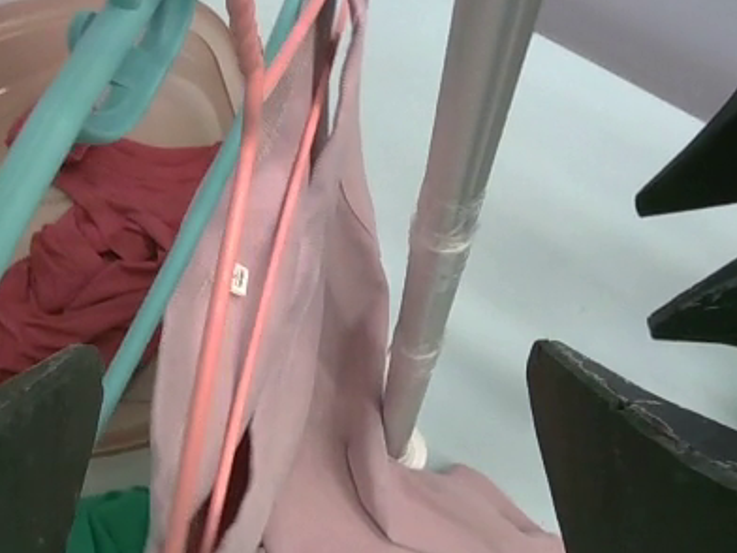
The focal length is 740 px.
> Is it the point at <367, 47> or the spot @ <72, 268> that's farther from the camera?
The point at <367, 47>.
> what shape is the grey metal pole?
it's a long, straight cylinder.
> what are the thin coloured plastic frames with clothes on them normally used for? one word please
hanging
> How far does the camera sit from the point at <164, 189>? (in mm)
Roughly 640 millimetres.
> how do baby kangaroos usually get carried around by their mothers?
they ride in a pouch on their mother's belly.
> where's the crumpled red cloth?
it's in the beige plastic container.
